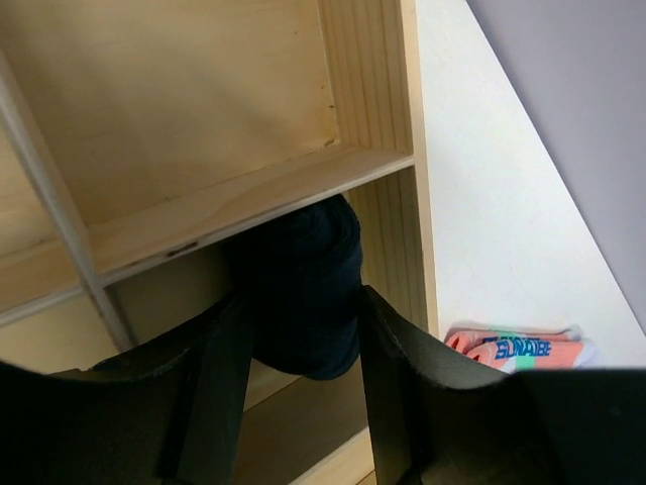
* **real distance the point at (223, 261) to the point at (464, 343):** 7.1 in.
* **the point at (449, 467) range from camera:** 2.1 in.
* **the point at (464, 343) depth (from camera):** 10.4 in.
* **the point at (187, 219) camera range:** 4.9 in.
* **the point at (223, 261) distance to camera:** 6.3 in.
* **front-most of the point at (606, 78), the point at (147, 73):** The point at (147, 73).
* **sensor-to-point at (230, 423) distance:** 4.3 in.
